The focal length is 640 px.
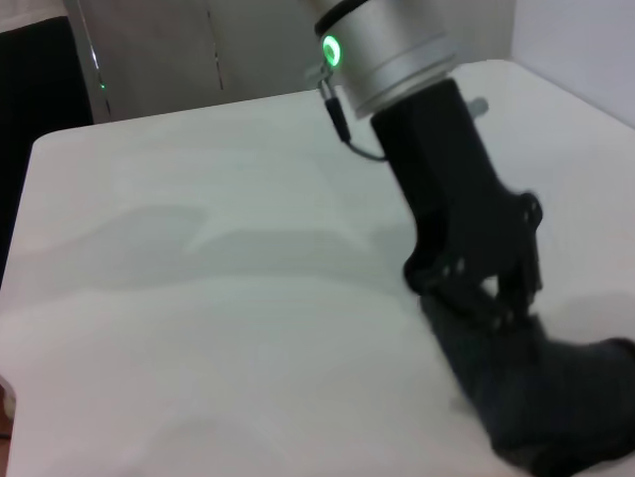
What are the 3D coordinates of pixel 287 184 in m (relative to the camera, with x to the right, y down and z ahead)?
(-0.027, -0.050, 0.590)

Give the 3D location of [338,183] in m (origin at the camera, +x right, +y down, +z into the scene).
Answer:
(0.019, -0.051, 0.588)

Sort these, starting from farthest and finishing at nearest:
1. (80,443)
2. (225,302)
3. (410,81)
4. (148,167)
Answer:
(148,167)
(225,302)
(80,443)
(410,81)

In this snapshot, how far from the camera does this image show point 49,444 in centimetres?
36.3

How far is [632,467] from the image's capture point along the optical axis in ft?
1.081

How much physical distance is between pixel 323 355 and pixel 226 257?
0.134 meters

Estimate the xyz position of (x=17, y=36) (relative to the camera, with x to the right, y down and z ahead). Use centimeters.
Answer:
(-58.6, -39.5, 128.6)

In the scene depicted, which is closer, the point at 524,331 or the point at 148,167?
the point at 524,331

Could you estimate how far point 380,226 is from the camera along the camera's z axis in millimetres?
524

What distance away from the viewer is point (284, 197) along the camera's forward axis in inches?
22.45

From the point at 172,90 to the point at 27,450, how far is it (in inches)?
64.01

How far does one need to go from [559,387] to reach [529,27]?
0.583 metres

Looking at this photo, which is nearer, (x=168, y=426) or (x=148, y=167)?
(x=168, y=426)

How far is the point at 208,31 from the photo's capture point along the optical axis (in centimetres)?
182.8

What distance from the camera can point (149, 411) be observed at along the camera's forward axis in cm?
37.8

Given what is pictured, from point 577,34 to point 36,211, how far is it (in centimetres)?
57.1

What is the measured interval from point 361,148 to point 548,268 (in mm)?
240

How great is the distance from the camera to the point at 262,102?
747 mm

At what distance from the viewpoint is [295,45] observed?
192.7cm

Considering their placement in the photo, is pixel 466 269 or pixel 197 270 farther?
pixel 197 270

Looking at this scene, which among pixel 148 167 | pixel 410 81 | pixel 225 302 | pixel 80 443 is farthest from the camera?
pixel 148 167

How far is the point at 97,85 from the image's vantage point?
5.966 ft

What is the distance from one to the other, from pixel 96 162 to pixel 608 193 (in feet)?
1.565
